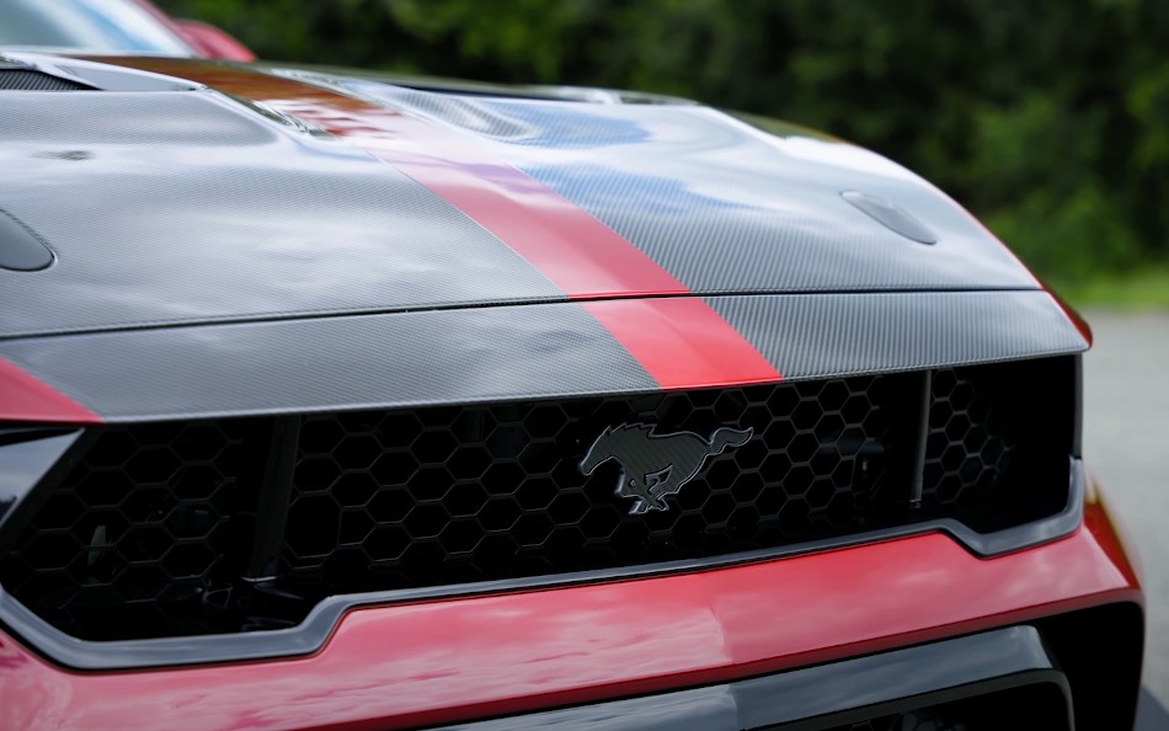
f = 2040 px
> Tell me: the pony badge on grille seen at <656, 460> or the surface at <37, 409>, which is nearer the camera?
That's the surface at <37, 409>.
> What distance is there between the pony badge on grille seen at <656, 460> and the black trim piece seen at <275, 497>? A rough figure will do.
They're about 41 centimeters apart.
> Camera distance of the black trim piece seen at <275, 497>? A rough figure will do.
Somewhere near 196 centimeters.
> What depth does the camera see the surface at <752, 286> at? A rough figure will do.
Depth: 220 centimeters.
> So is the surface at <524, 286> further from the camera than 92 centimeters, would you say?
yep
